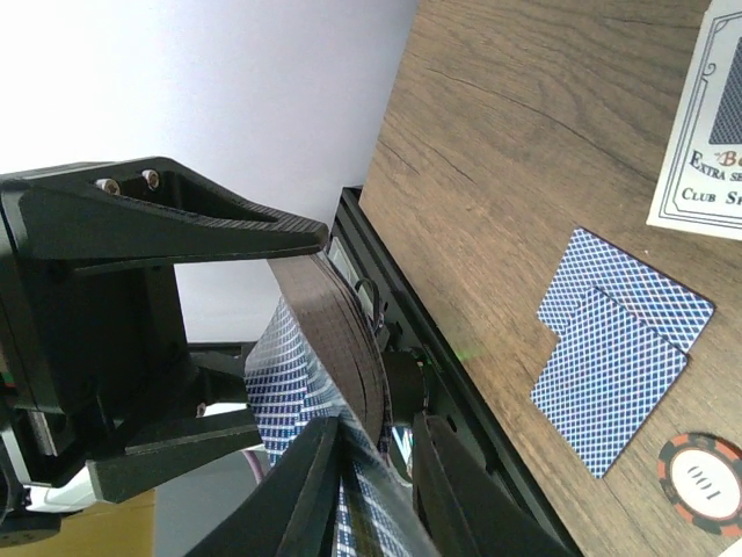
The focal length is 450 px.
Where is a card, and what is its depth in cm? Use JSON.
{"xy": [611, 368], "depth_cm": 23.6}
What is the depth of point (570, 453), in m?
0.258
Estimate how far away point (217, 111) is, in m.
0.500
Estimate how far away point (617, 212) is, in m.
0.237
